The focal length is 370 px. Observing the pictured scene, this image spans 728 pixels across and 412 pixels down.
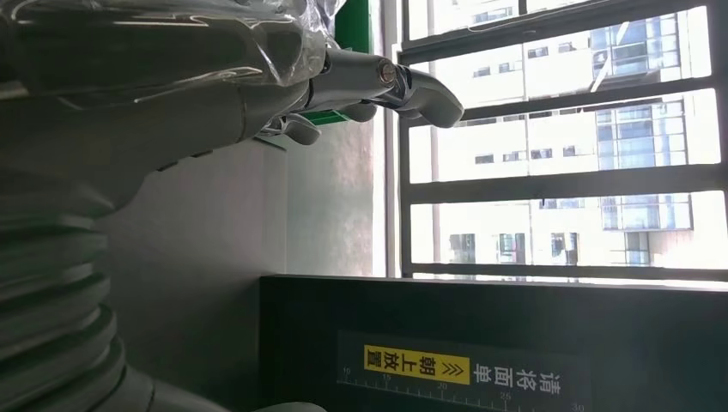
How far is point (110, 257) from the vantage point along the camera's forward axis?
24.6 cm
